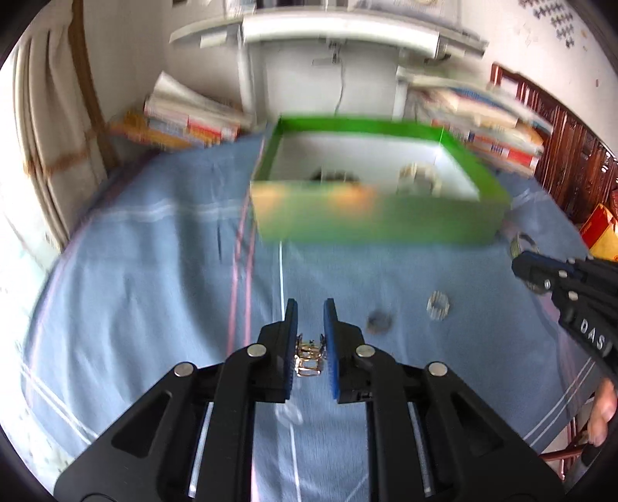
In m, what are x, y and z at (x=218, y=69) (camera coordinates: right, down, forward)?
(-0.214, -0.415, 0.417)

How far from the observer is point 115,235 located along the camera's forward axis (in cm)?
26.5

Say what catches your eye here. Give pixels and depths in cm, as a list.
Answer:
- blue-sheeted bed [135, 270]: 22.4 cm

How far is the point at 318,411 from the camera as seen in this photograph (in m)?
0.14

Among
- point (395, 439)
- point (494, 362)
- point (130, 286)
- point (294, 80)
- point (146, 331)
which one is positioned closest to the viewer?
point (395, 439)

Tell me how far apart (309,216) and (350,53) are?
1.535ft

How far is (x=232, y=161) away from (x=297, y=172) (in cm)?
12.6

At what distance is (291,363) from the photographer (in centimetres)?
7.7

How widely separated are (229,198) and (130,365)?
0.24 meters

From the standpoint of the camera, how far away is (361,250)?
24.1 centimetres

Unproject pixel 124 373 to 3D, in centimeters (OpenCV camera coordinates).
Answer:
(-17.0, 11.8, 14.4)

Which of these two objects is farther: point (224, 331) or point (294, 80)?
point (294, 80)

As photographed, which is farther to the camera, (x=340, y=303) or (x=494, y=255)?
(x=494, y=255)

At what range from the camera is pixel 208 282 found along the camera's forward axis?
0.22 m

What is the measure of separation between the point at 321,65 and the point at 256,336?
0.56m

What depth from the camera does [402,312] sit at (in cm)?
19.2

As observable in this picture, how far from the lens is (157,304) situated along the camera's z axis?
0.647ft

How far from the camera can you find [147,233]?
0.26 m
